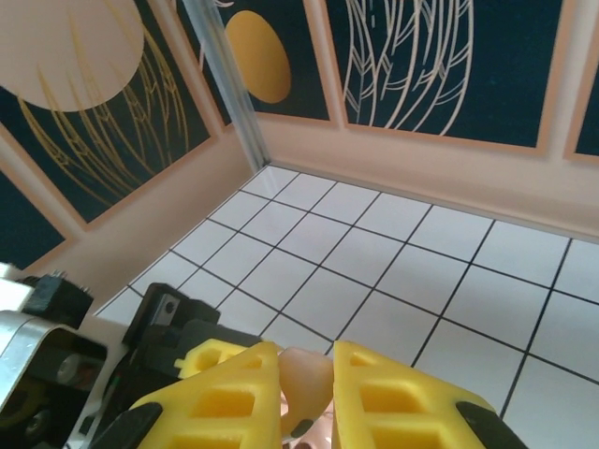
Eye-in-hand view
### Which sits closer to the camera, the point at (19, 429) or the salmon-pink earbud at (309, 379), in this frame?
the salmon-pink earbud at (309, 379)

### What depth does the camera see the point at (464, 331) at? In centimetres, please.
45.0 centimetres

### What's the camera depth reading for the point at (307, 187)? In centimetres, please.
76.2 centimetres

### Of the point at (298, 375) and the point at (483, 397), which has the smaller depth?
the point at (298, 375)

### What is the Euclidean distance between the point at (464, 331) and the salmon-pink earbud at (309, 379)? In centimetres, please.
42.2 centimetres

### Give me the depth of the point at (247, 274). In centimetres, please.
62.3 centimetres

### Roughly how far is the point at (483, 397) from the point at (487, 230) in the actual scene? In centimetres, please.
25.6 centimetres

